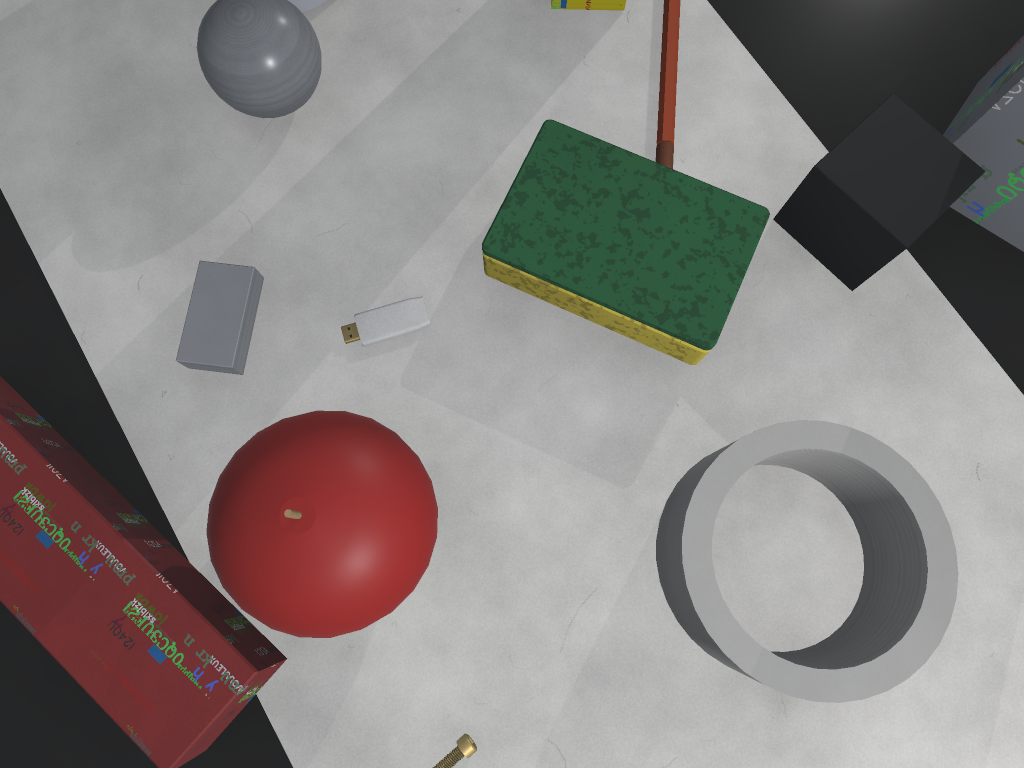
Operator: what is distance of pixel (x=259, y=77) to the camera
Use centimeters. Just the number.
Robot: 31.1
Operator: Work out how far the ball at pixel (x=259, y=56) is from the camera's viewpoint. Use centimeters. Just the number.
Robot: 30.7
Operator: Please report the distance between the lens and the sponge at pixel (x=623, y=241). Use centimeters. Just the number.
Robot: 30.5
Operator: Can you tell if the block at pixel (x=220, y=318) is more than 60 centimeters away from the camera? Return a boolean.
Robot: false
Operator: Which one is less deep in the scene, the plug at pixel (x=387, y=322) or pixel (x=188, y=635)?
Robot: pixel (x=188, y=635)
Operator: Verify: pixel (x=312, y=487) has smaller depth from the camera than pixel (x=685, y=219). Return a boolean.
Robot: true
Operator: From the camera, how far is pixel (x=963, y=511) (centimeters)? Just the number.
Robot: 31.0
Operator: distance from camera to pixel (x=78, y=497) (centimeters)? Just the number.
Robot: 27.5
